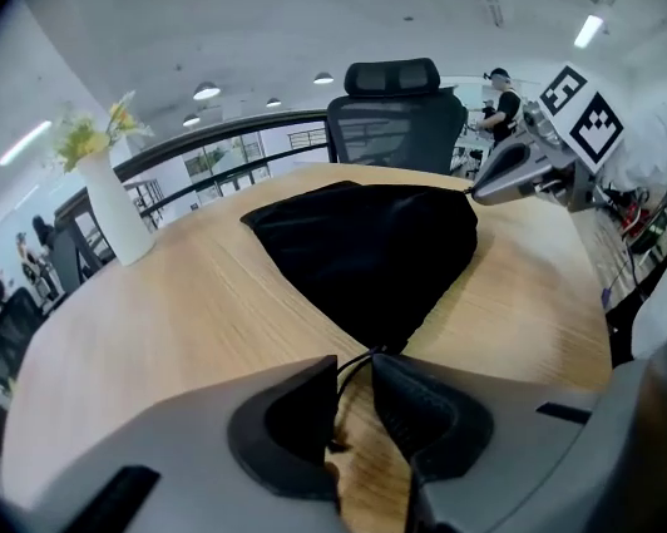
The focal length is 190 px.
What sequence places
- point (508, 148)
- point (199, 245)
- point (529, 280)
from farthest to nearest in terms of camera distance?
point (199, 245) > point (508, 148) > point (529, 280)

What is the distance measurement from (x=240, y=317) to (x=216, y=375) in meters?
0.052

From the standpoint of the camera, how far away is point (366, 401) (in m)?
0.092

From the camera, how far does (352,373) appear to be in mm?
111

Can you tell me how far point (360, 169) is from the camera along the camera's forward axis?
0.525m

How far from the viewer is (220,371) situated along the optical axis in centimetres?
12.0

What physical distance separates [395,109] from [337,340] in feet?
2.638

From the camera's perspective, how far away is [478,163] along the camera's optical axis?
261.2 centimetres

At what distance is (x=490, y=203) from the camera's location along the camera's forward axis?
18.0 cm

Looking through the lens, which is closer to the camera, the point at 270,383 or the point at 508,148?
the point at 270,383

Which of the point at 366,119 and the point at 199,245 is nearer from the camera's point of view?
the point at 199,245

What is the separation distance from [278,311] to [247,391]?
9.8cm

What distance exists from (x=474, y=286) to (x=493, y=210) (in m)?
0.196

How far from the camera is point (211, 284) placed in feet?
0.668

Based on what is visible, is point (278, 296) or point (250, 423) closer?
point (250, 423)

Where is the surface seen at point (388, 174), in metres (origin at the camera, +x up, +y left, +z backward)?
(0.236, -0.136, -0.443)

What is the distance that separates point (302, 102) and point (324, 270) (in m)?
6.495

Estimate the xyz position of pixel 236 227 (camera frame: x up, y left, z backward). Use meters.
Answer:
(0.068, 0.174, -0.320)

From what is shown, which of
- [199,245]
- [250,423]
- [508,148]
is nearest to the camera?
[250,423]

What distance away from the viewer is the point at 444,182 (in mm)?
360

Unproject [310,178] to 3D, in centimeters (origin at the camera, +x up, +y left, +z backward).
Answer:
(25.1, 7.0, -51.5)

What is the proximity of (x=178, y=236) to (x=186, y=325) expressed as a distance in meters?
0.300

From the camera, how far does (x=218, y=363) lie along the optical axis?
0.126m
